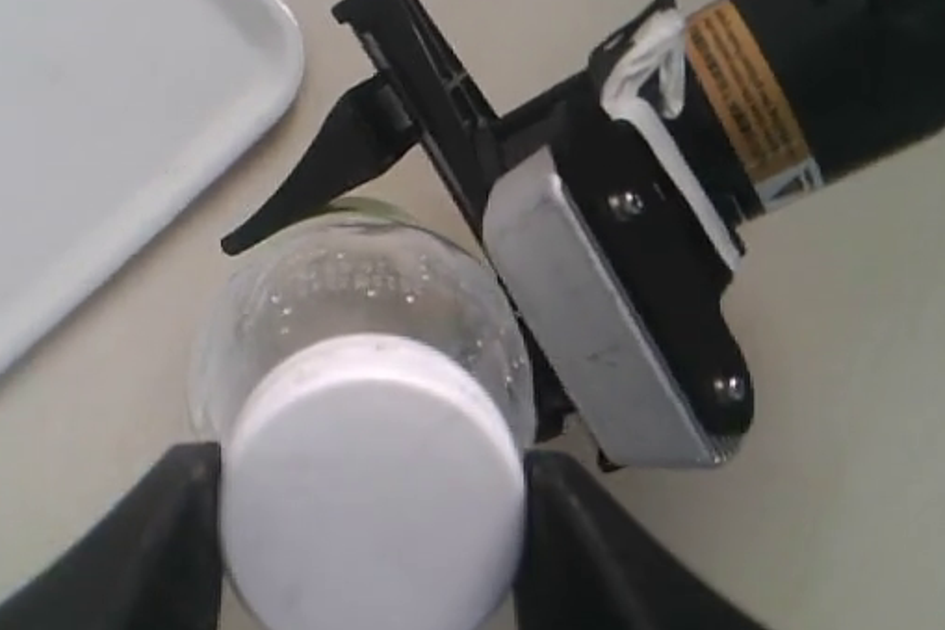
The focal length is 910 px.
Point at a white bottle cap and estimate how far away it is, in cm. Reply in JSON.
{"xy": [375, 485], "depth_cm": 10.2}
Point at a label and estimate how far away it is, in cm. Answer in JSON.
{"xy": [737, 80], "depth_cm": 21.5}
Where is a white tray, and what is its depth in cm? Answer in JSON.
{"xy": [28, 54], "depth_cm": 34.0}
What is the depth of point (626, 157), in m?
0.189
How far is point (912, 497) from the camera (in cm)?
33.7
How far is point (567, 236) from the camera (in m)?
0.176
